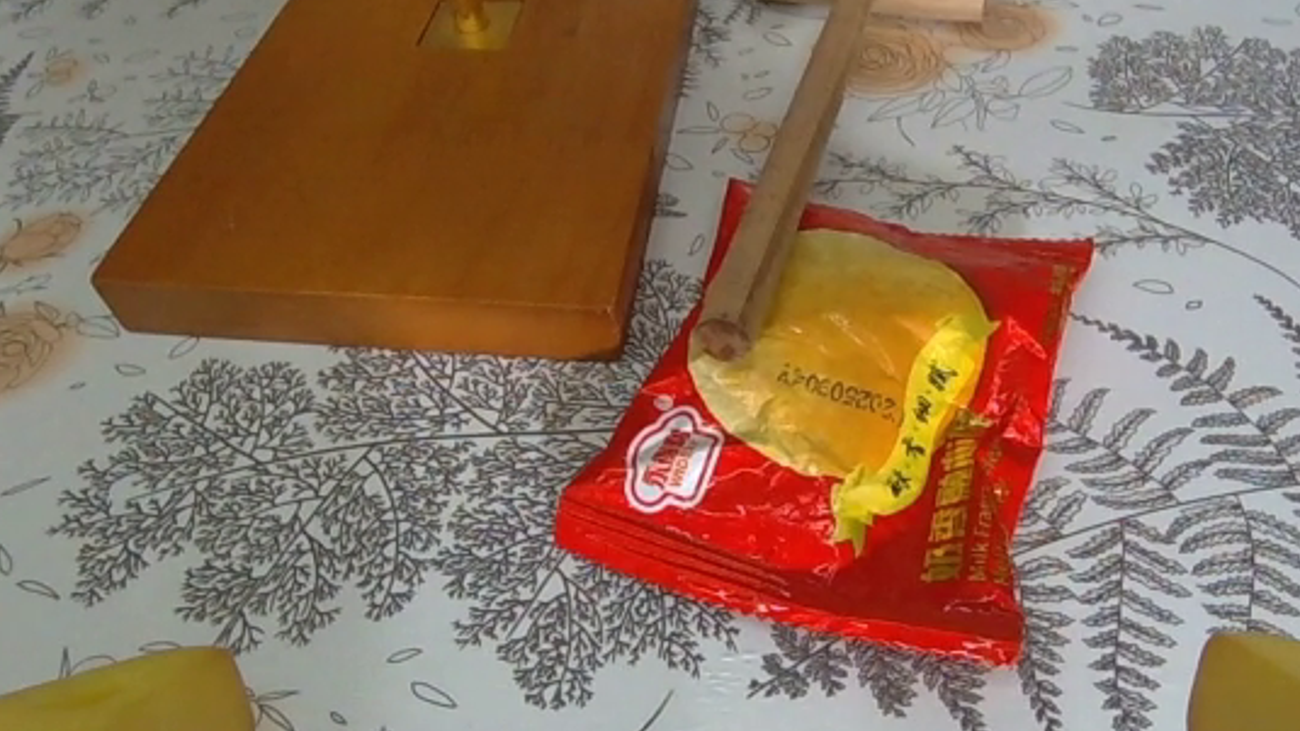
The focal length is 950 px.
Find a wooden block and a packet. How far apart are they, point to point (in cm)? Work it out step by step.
Wooden block: pixel (387, 185), depth ≈ 22.6 cm
Packet: pixel (829, 482), depth ≈ 17.5 cm
Gap in the image plane ≈ 11.7 cm
Depth gap = 22.6 − 17.5 = 5.1 cm
Distance = √(gap in the image plane² + depth gap²) = √(11.7² + 5.1²) = 12.8 cm
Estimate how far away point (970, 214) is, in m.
0.237
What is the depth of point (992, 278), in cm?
20.1
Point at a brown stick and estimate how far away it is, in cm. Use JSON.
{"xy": [742, 292], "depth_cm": 18.0}
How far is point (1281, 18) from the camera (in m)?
0.288
